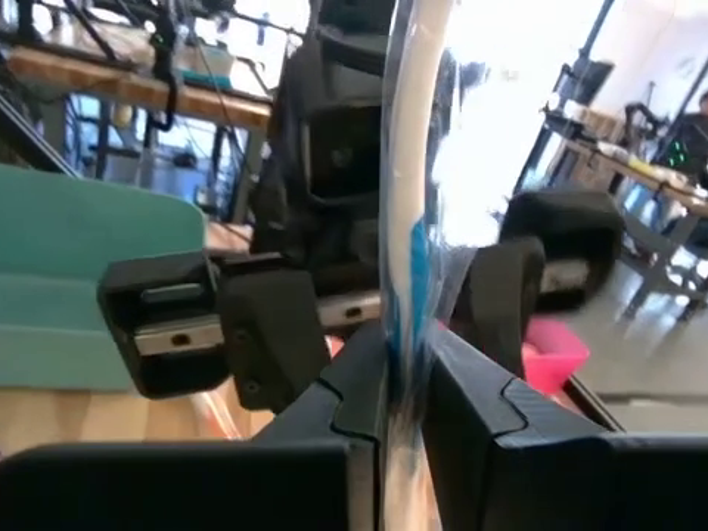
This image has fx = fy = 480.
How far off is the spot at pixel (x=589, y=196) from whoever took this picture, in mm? about 180 mm
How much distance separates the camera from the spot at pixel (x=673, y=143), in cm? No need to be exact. about 345 cm
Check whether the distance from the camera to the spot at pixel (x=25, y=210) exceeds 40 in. no
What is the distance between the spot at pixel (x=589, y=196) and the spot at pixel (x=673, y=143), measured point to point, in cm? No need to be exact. about 408 cm
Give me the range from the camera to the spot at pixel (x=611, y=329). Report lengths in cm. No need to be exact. about 281 cm
